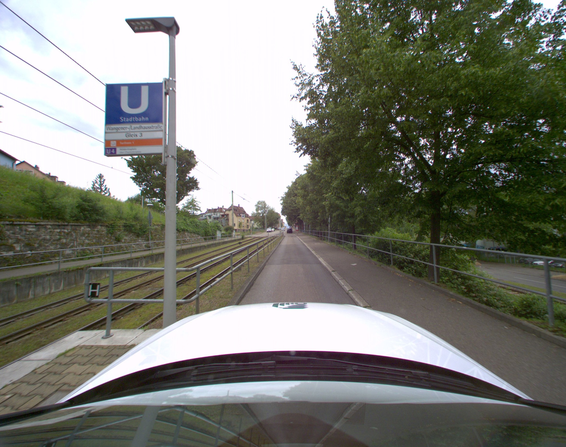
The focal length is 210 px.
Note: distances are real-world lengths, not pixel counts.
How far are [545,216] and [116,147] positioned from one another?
317 inches

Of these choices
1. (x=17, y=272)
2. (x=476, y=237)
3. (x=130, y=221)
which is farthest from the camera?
(x=130, y=221)

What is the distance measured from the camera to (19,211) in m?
10.5

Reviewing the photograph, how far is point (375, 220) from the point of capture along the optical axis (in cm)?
1272

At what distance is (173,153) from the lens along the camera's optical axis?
257cm

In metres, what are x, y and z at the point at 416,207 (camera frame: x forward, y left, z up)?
(5.31, -3.26, 0.35)

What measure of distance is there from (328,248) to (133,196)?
80119 millimetres

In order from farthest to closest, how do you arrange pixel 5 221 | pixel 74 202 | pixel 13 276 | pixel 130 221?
pixel 130 221 > pixel 74 202 > pixel 5 221 > pixel 13 276

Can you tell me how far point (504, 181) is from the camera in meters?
5.48

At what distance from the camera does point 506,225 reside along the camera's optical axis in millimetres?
4558

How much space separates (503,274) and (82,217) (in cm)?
4703

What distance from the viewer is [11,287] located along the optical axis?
7.35 meters

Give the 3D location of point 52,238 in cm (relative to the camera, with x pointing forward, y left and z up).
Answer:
(1137, 1261, -84)

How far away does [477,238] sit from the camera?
704 cm

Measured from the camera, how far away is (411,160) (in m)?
6.38

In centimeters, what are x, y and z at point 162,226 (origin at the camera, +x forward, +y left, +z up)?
(2136, 1257, -40)

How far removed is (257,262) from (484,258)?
55.1m

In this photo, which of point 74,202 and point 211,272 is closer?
point 211,272

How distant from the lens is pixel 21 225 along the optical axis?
1015 centimetres

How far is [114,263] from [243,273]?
30.9 feet

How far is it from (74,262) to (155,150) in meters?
14.2

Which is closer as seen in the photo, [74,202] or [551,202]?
[551,202]

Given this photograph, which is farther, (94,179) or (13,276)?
(94,179)
